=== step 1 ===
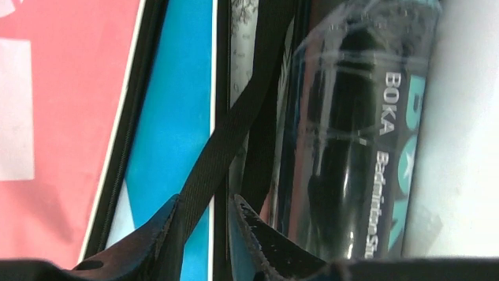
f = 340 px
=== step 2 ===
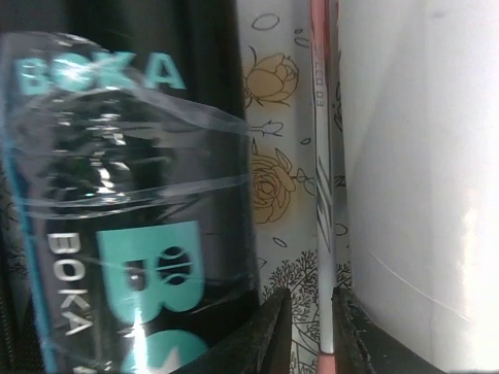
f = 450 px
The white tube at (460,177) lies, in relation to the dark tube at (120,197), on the right side of it in the image.
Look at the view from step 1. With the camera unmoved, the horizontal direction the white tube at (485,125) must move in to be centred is left.
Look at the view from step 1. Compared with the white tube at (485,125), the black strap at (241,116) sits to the left in the photo.
